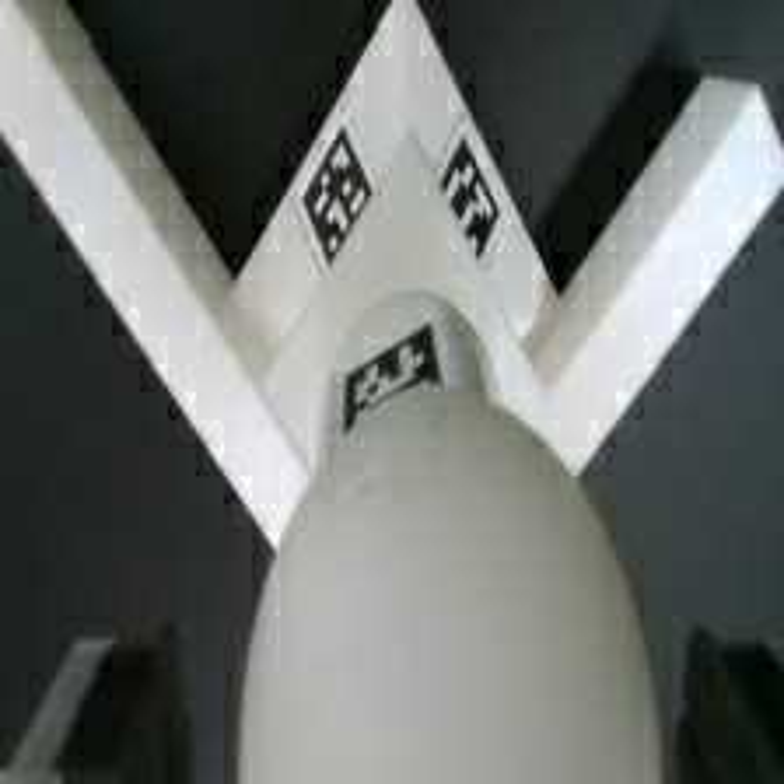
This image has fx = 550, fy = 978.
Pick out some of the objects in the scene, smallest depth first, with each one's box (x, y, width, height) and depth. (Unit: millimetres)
- white rounded plastic object: [242, 392, 420, 392]; 64 mm
- white angular frame: [0, 0, 784, 546]; 178 mm

